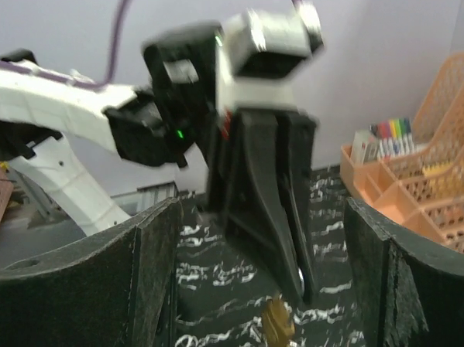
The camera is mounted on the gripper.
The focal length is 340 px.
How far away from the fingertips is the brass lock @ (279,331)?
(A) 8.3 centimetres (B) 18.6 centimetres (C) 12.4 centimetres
C
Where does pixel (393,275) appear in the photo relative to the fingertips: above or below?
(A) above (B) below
B
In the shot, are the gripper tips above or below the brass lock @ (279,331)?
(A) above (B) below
A
